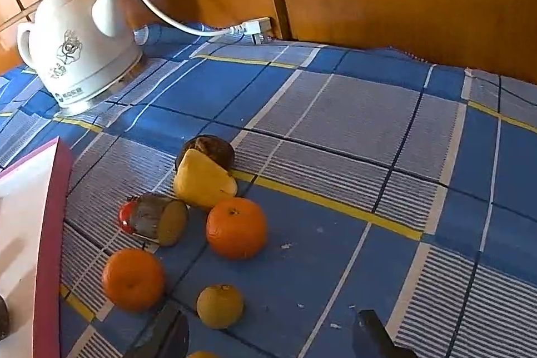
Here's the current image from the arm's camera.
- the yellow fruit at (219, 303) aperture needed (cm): 2.6
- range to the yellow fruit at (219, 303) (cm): 18.5
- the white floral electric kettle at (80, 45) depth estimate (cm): 33.7
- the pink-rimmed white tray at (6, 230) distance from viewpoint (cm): 28.9
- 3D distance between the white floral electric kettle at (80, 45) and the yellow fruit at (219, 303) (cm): 37.1
